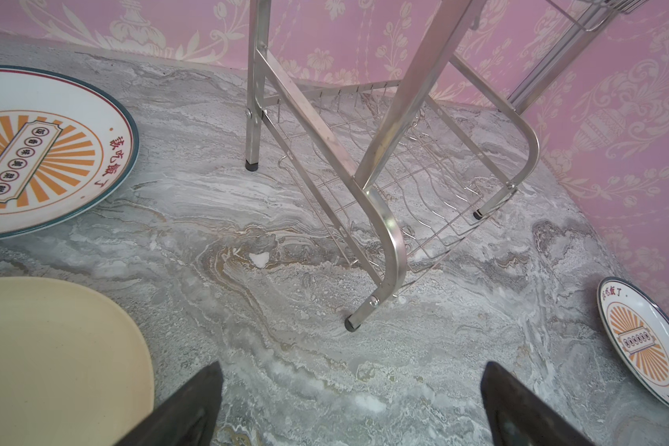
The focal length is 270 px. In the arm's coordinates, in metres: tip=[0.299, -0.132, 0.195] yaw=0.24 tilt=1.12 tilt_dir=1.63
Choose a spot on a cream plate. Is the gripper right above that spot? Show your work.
Cream plate: pixel (48, 362)
Going straight down, the gripper lands at: (276, 406)
Offset right in the image ~ -0.171 m
Offset up in the image ~ 0.022 m
Image right, in the arm's axes = (cos(yaw), sin(yaw)) = (cos(0.24), sin(0.24)) = (0.971, 0.238)
Image up, in the arm's axes = (-sin(yaw), cos(yaw)) = (-0.238, 0.971)
Move = offset right * image right + offset up * image up = -0.171 * (0.971, 0.238) + 0.022 * (-0.238, 0.971) = (-0.171, -0.019) m
Goal = tip + move = (0.299, -0.132) + (-0.171, -0.019) = (0.128, -0.151) m
Distance to move = sqrt((-0.171)**2 + (-0.019)**2) = 0.172 m
Lined up (within 0.02 m)? 0.172 >= 0.02, so no
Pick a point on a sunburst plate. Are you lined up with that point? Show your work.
Sunburst plate: pixel (35, 155)
Going straight down, the gripper lands at: (276, 406)
Offset right in the image ~ -0.266 m
Offset up in the image ~ 0.189 m
Image right, in the arm's axes = (cos(yaw), sin(yaw)) = (cos(0.24), sin(0.24)) = (0.971, 0.238)
Image up, in the arm's axes = (-sin(yaw), cos(yaw)) = (-0.238, 0.971)
Move = offset right * image right + offset up * image up = -0.266 * (0.971, 0.238) + 0.189 * (-0.238, 0.971) = (-0.303, 0.120) m
Goal = tip + move = (0.299, -0.132) + (-0.303, 0.120) = (-0.004, -0.012) m
Distance to move = sqrt((-0.303)**2 + 0.120**2) = 0.326 m
Lined up (within 0.02 m)? 0.326 >= 0.02, so no
